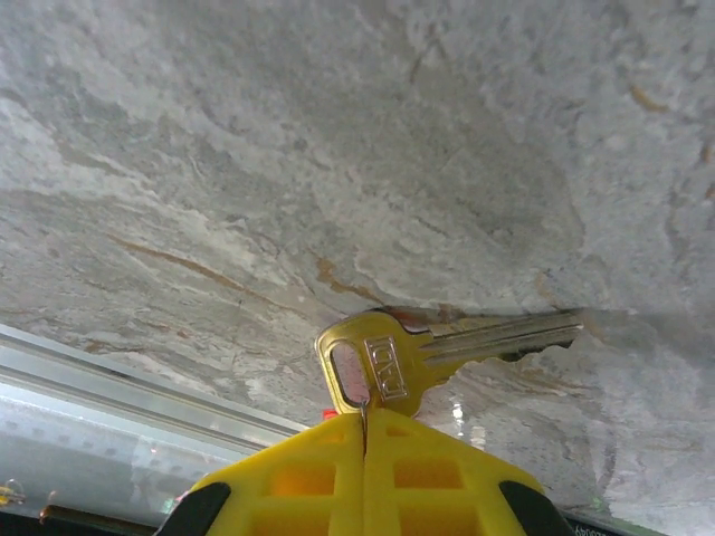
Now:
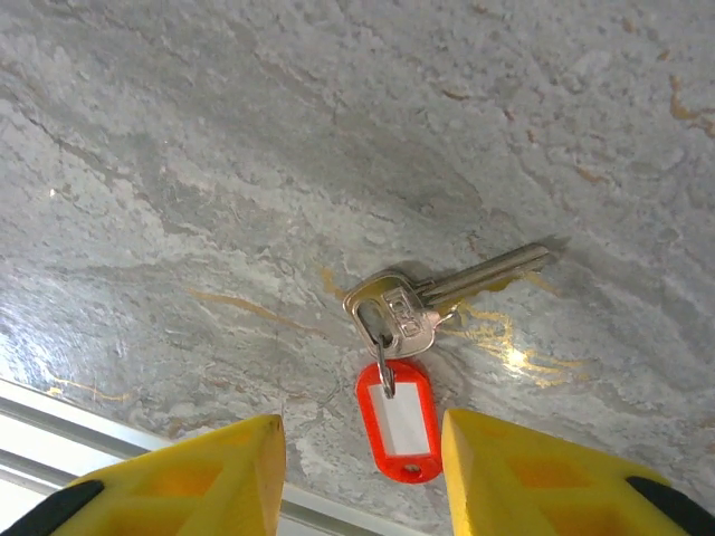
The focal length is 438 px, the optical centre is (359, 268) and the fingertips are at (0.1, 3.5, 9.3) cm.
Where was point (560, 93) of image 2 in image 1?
out of view
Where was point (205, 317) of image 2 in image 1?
[136, 268]
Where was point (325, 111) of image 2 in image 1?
[402, 53]
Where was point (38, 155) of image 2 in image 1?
out of view
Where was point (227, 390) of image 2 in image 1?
[165, 332]
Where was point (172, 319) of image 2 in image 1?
[85, 260]
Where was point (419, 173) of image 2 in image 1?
[517, 190]
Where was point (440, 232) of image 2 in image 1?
[505, 261]
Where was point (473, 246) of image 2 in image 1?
[538, 283]
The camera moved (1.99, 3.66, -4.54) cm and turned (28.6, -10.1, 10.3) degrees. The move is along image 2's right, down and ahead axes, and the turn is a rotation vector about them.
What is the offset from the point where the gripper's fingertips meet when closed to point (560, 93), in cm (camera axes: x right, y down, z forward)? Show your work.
Match in image 1: out of view, so can't triangulate
Depth by eye ≈ 9.1 cm
Right of the camera = (x − centre x) × depth / focal length = (560 − 359) × 9.1 / 438 = 4.2 cm
Down from the camera = (y − centre y) × depth / focal length = (93 − 268) × 9.1 / 438 = -3.6 cm
Offset = (right, down, depth) − fingertips = (4.2, -3.6, 9.1) − (0.1, 3.5, 9.3) = (4.1, -7.1, -0.2) cm
Would closing now pinch that exact spot? no
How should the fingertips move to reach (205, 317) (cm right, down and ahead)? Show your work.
Match in image 1: (136, 268)
Lens distortion: small
Corrected for the turn = (136, 268) rotated by (-28.6, 10.1, -10.3) degrees = (225, 536)
Shift in y = 536 − 317 = 219 px
Pixels from centre = 536 − 268 = 268 px
Depth = (focal length × move down − pixels from centre × move ahead) / shift = (438 × 3.66 − 268 × (-4.54)) / 219 = (1603.08 − (-1216.72)) / 219 = 2819.8 / 219 = 12.9 cm
Right of the camera = (x − centre x) × depth / focal length = (205 − 359) × 12.9 / 438 = -4.5 cm
Down from the camera = (y − centre y) × depth / focal length = (317 − 268) × 12.9 / 438 = 1.4 cm
Offset = (right, down, depth) − fingertips = (-4.5, 1.4, 12.9) − (0.1, 3.5, 9.3) = (-4.6, -2.1, 3.6) cm
Would closing now pinch that exact spot? no
